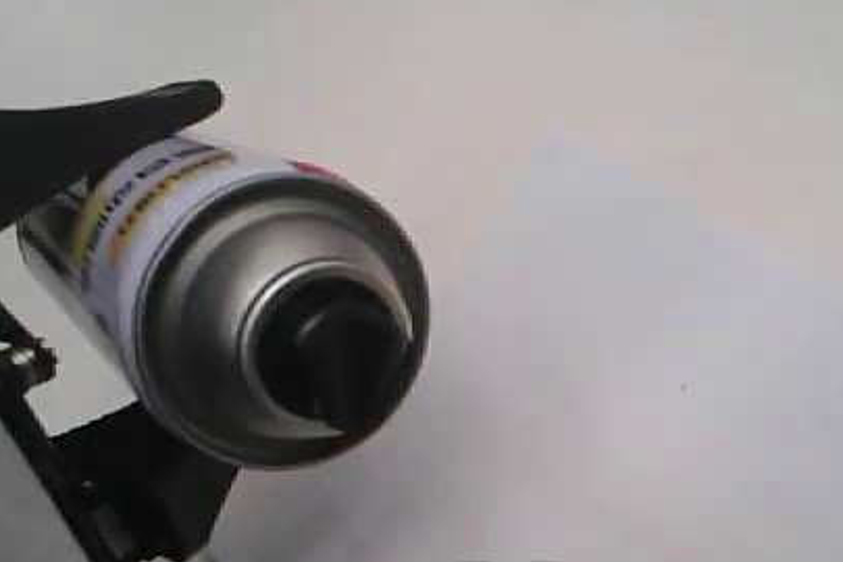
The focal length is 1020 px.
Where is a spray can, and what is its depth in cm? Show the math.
Pixel: (254, 292)
Edges: (130, 381), (359, 191)
Apparent size = √((359 − 130)² + (381 − 191)²) = 298 px
Physical size ≈ 6.1 cm
Depth = focal length × physical size ÷ apparent size = 1020 × 6.1 ÷ 298 = 20.9 cm
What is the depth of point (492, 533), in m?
0.363
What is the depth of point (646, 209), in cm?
38.8
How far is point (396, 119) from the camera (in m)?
0.492
